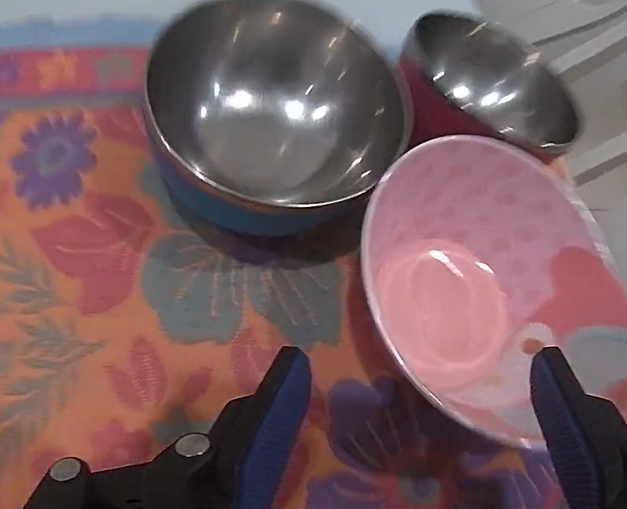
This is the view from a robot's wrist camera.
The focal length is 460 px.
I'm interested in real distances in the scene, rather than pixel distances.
A straight line from the point at (x=338, y=432) to the point at (x=82, y=323) would be 0.124 m long.
A string stretched from the point at (x=299, y=478) to the point at (x=109, y=96) would measure 0.217 m.
The camera is separated from the point at (x=299, y=478) by 0.184 m.
In the real scene, the point at (x=278, y=291) and the point at (x=284, y=139) are separated by 0.074 m, point to point.
Judging by eye, the point at (x=82, y=323) is 0.185 m from the camera.
The image puts the point at (x=278, y=291) at a depth of 0.217 m.
Judging by eye, the point at (x=477, y=38) is 0.262 m from the camera.
The image puts the point at (x=284, y=139) at a depth of 0.225 m.
